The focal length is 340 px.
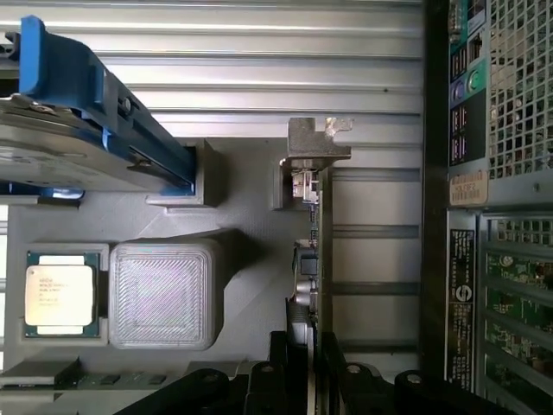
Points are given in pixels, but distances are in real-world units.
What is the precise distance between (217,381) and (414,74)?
0.768 ft

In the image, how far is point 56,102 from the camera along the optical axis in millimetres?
73

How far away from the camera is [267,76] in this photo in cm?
23.8

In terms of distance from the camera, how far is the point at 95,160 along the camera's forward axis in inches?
4.94

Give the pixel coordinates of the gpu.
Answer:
(316, 241)

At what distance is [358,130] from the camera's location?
237 millimetres

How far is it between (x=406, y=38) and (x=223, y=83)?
13.3 cm

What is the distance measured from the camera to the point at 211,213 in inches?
8.98

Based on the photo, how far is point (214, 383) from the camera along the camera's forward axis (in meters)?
0.090

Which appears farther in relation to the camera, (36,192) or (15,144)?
(36,192)

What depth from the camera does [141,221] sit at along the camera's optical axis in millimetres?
227

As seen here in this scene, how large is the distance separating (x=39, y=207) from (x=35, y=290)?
0.055 metres

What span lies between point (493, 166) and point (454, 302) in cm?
9.1

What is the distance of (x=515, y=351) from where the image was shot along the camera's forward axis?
208 mm

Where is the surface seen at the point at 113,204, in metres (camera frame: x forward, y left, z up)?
(0.227, 0.109, 0.005)

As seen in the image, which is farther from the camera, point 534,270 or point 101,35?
point 101,35

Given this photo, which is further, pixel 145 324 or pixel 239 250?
pixel 239 250

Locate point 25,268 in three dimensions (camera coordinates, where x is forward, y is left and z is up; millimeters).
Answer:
(223, 166, -38)
